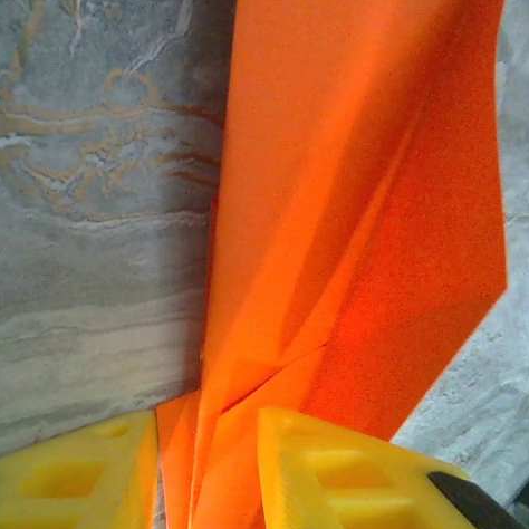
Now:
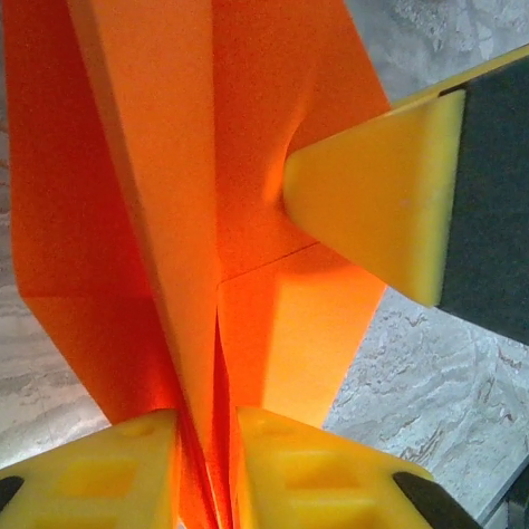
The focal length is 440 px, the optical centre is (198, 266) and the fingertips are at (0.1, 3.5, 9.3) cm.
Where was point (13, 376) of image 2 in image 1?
[180, 380]
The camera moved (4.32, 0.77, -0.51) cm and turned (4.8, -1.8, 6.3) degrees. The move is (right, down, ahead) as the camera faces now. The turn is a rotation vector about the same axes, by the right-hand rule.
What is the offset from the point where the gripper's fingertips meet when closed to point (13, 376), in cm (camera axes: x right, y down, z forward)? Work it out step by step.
Same point in image 1: (180, 380)
Lens distortion: small
Without the rotation = (180, 380) rotated by (-4.8, 1.8, -6.3) degrees = (209, 421)
Parallax in x = 209 - 13 = 196 px
Pixels from centre = 209 - 198 = 11 px
Depth = (focal length * move right - pixels from centre * move ahead) / parallax = (440 * 4.32 - 11 * (-0.51)) / 196 = (1900.8 - (-5.61)) / 196 = 1906.41 / 196 = 9.7 cm
Right of the camera = (x - centre x) * depth / focal length = (13 - 198) * 9.7 / 440 = -4.1 cm
Down from the camera = (y - centre y) * depth / focal length = (376 - 266) * 9.7 / 440 = 2.4 cm
From the fingertips = (right, down, depth) - fingertips = (-4.1, 2.4, 9.7) - (0.1, 3.5, 9.3) = (-4.2, -1.1, 0.4) cm
Between the fingers? maybe
